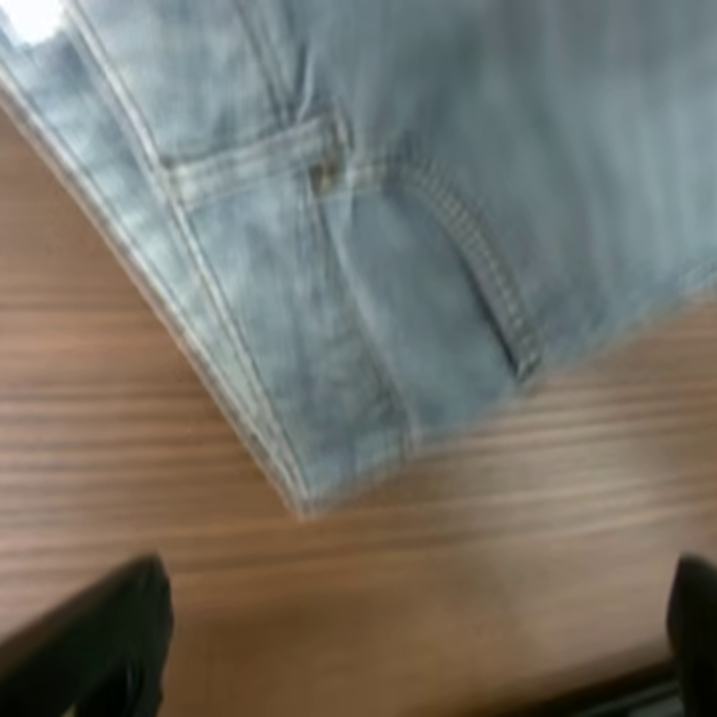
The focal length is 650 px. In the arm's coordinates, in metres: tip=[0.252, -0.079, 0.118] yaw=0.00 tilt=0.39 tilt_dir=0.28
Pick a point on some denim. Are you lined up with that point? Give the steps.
Denim: at (413, 190)
Where the gripper would land: (275, 329)
Error right in the picture ≈ 0.048 m
Error up in the picture ≈ 0.043 m
Picture right, in the arm's axes = (cos(yaw), sin(yaw)) = (cos(0.00), sin(0.00)) = (1.000, 0.000)
Picture up, in the arm's axes = (-sin(yaw), cos(yaw)) = (0.000, 1.000)
Move = error right × picture right + error up × picture up = 0.048 × (1.000, 0.000) + 0.043 × (0.000, 1.000) = (0.048, 0.043) m
Goal = tip + move = (0.252, -0.079) + (0.048, 0.043) = (0.300, -0.036) m
Length of the move = √(0.048² + 0.043²) = 0.064 m
Lined up (within 0.02 m)? 0.064 ≥ 0.02, so no
